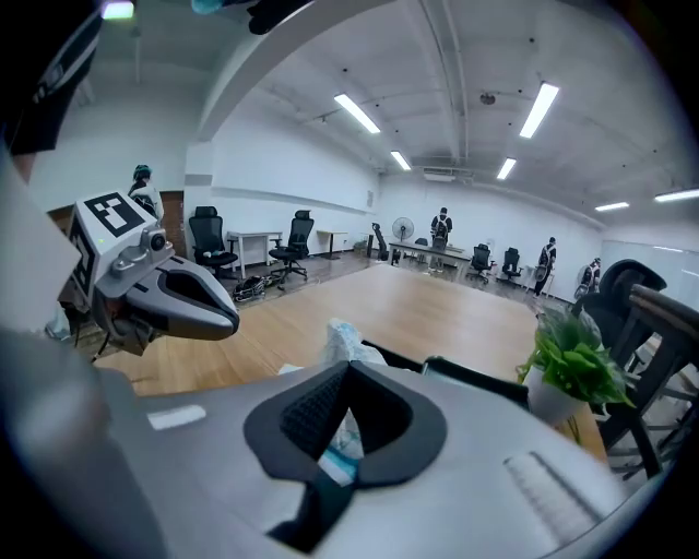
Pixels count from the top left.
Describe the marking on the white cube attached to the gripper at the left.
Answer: A black-and-white square fiducial pattern
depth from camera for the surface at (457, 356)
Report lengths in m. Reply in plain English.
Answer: I'd estimate 0.3 meters.
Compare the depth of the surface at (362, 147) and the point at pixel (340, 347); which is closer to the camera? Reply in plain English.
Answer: The point at pixel (340, 347) is nearer.
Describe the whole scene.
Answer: A fisheye view shows a large white room with strip lights on the ceiling and a light wooden table in front. Gripper jaws are in the foreground, with another gripper at the left and a potted green plant at the right. Office chairs, desks, a fan and several people are in the background.
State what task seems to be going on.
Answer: A gripper seems to be handling a soft white and blue item at the wooden table.
